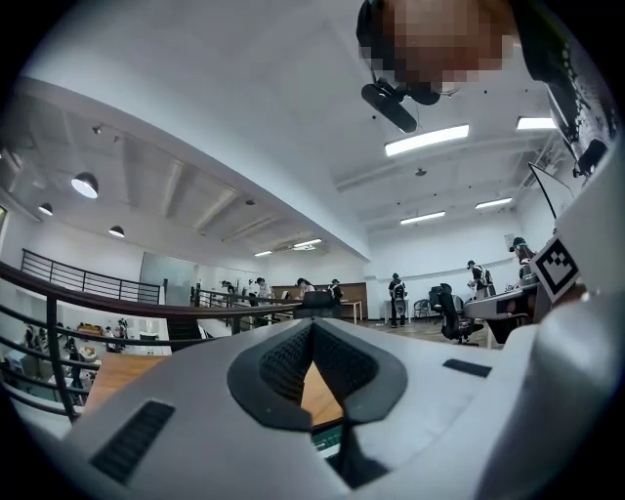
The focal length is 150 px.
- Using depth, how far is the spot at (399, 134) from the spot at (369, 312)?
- They're about 5.32 metres apart.
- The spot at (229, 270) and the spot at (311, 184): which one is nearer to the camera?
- Going with the spot at (311, 184).
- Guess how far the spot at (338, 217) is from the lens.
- I'd estimate 3.10 metres.
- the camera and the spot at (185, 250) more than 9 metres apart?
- no
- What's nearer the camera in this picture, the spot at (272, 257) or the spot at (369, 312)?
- Closer: the spot at (369, 312)
